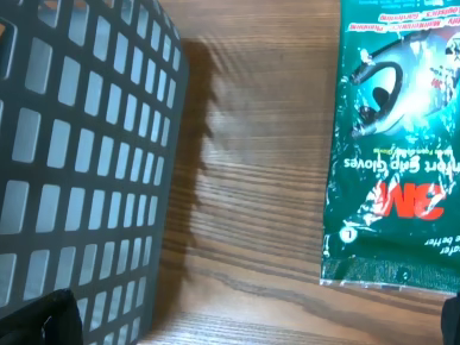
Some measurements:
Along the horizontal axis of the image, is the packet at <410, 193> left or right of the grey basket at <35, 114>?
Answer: Right.
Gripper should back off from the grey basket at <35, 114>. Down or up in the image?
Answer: Down.
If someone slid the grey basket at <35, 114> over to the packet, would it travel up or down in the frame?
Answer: Down.
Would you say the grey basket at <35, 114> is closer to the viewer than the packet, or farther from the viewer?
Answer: Closer.
